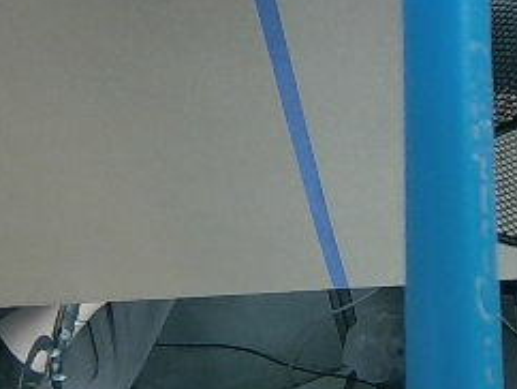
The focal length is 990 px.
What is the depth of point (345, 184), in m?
0.574
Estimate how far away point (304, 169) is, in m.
0.564
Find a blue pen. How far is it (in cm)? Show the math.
Position in the image: (453, 368)
Opposite edges: (406, 253), (493, 250)
Size in pixels = √((493 − 406)² + (253 − 250)²) = 87 px
Actual size ≈ 1.3 cm
Depth = focal length × actual size / size in pixels = 990 × 1.3 / 87 = 14.8 cm
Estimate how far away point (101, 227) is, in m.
0.604
